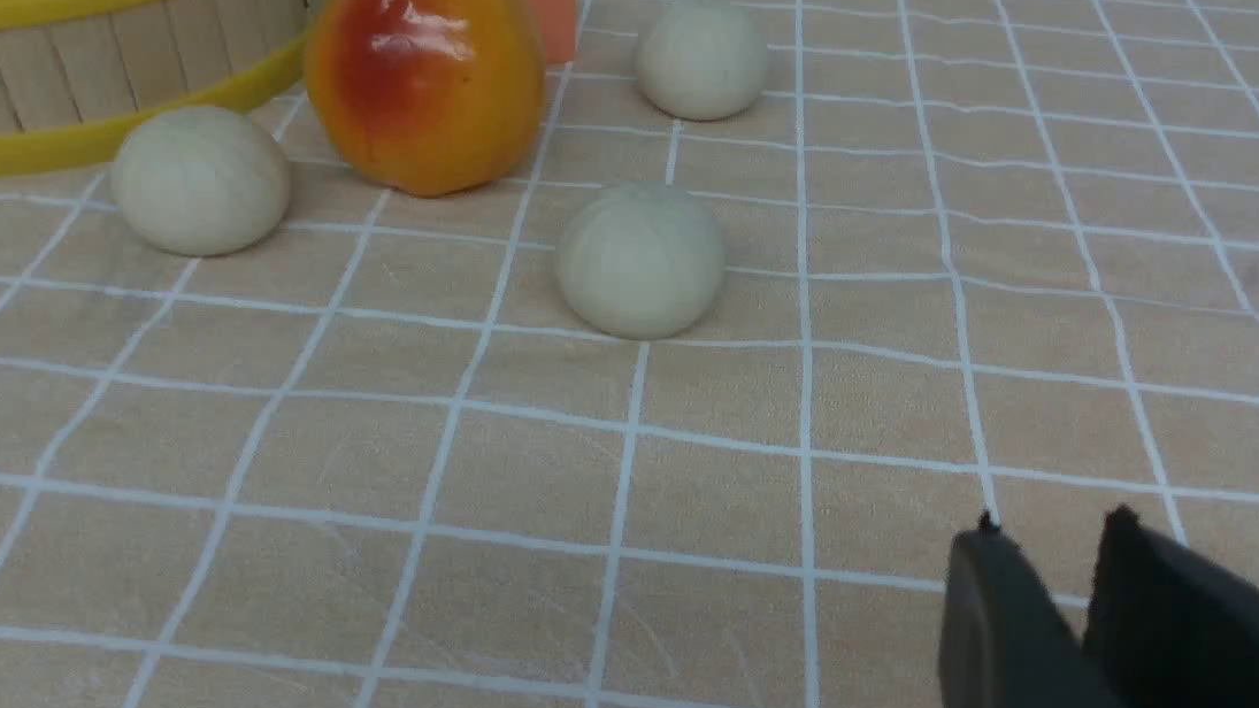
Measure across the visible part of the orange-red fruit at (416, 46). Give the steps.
Physical size ≈ 7.7 cm
Edges: (324, 10), (547, 97)
Size in pixels = √((547 − 324)² + (97 − 10)²) = 239 px
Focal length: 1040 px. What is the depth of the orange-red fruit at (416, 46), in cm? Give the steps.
Depth = focal length × physical size ÷ size in pixels = 1040 × 7.7 ÷ 239 = 33.5 cm
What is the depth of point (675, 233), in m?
0.309
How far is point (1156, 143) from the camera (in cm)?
41.7
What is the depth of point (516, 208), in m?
0.363
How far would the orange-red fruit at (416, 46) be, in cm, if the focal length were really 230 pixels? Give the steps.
Depth = focal length × physical size ÷ size in pixels = 230 × 7.7 ÷ 239 = 7.4 cm
